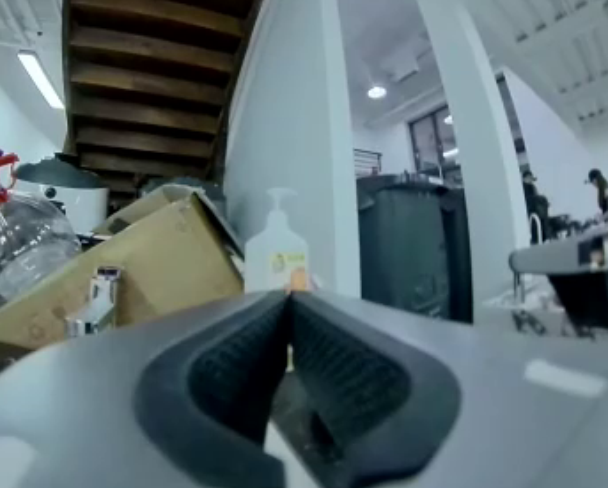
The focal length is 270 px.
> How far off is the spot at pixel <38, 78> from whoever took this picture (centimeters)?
approximately 163.7 cm
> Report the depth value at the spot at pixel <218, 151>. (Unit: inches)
approximately 93.2 in
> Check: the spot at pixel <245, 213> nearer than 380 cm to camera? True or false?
true
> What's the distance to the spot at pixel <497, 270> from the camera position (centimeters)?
approximately 121.1 cm
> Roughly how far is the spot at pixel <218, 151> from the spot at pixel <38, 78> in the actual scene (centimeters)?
approximately 219.3 cm
